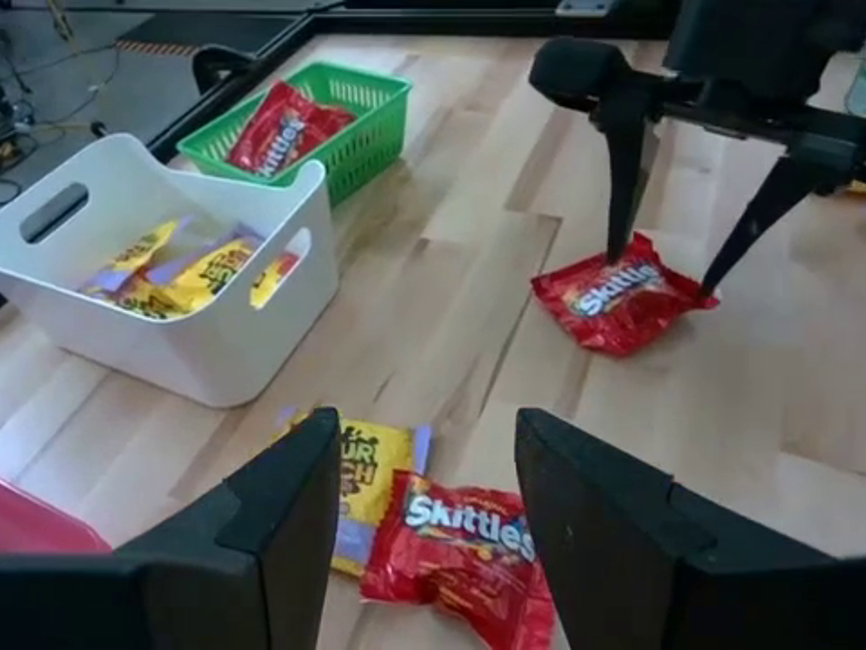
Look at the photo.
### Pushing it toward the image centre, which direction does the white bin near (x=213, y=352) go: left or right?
right

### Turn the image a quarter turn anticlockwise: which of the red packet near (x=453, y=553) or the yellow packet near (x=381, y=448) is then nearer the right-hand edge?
the red packet

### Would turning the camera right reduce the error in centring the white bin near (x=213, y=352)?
no

